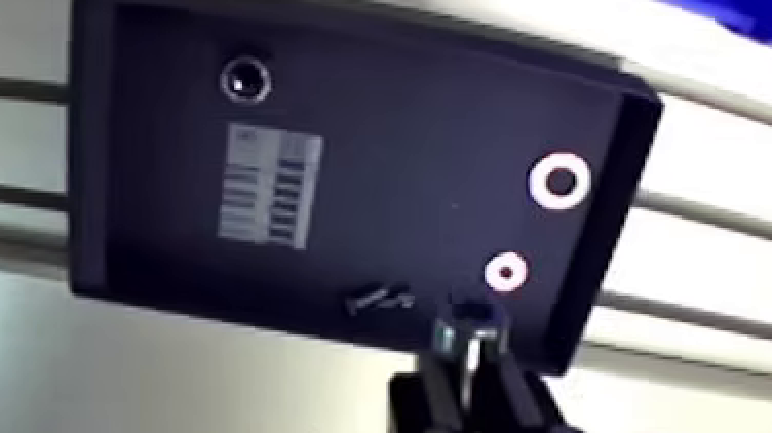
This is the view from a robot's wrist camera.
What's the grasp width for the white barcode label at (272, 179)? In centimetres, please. 3.6
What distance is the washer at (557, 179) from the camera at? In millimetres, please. 296
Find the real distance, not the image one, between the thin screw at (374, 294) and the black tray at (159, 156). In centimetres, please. 10.4
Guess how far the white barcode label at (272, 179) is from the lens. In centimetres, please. 30.6
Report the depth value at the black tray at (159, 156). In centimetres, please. 30.4
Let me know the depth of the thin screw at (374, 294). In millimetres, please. 327
